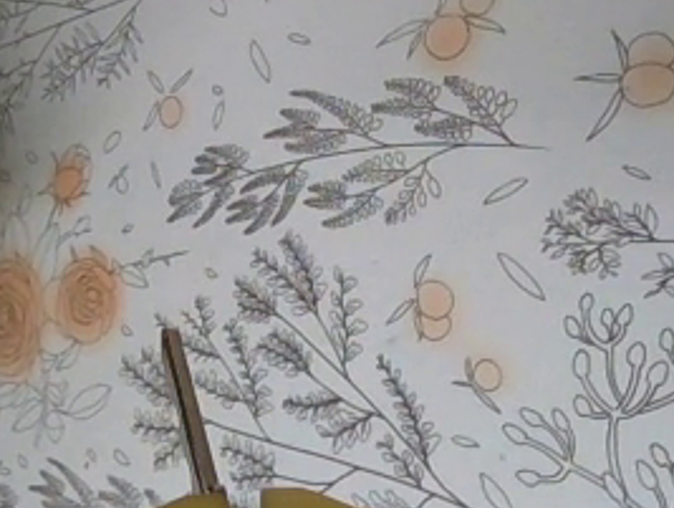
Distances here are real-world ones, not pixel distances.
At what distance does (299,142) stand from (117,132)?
69 millimetres

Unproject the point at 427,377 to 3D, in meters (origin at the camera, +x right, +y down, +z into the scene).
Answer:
(0.020, 0.028, 0.231)

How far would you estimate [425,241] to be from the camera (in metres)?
0.23

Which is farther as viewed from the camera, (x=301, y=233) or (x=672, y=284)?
(x=301, y=233)

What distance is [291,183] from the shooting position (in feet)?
0.83

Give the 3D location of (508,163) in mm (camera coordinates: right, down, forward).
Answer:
(37, -20, 220)

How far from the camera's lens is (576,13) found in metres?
0.21

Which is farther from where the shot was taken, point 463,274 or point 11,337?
point 11,337

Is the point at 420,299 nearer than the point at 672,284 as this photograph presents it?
No

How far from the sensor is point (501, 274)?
8.69 inches

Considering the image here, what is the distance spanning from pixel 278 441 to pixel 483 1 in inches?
4.70

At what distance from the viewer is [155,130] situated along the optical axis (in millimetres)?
283

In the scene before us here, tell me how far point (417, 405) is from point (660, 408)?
0.05m

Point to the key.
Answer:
(188, 408)

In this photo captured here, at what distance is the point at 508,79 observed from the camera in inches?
8.65

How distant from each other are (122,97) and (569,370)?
15.5cm

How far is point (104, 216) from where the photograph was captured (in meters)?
0.29

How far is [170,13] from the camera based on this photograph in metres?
0.28
